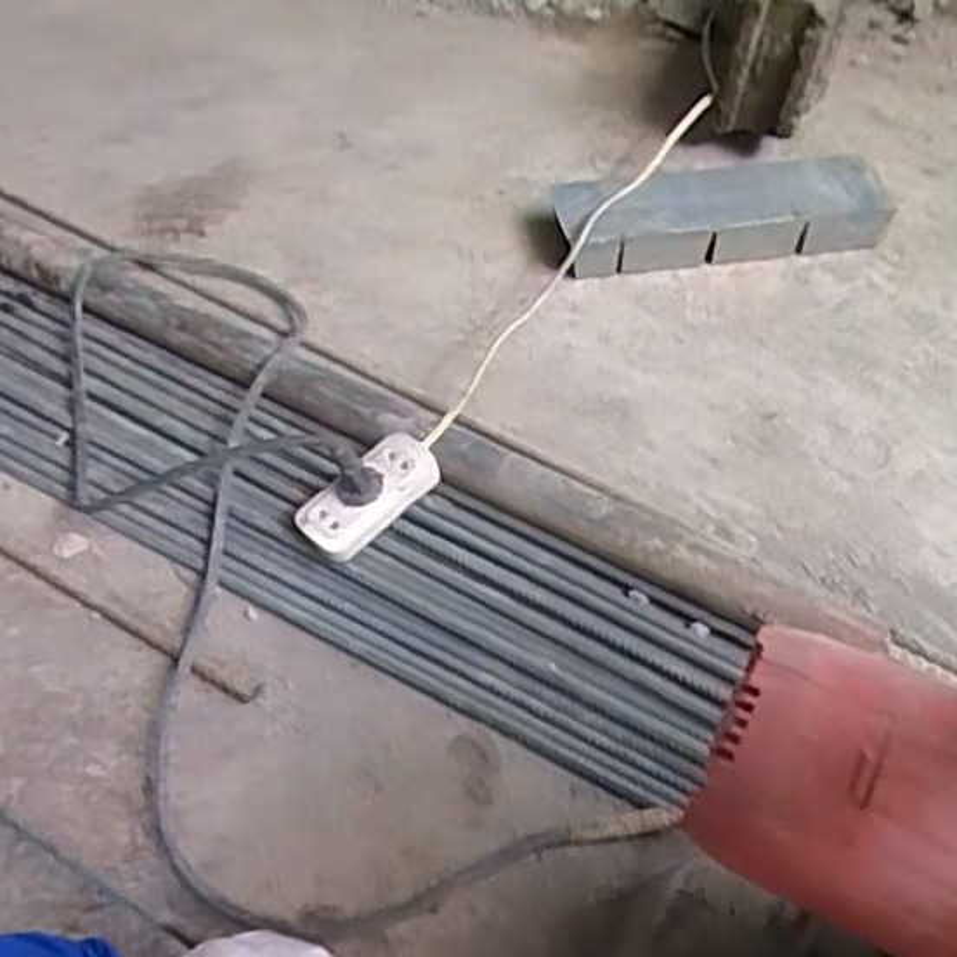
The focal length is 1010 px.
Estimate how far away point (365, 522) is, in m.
0.81
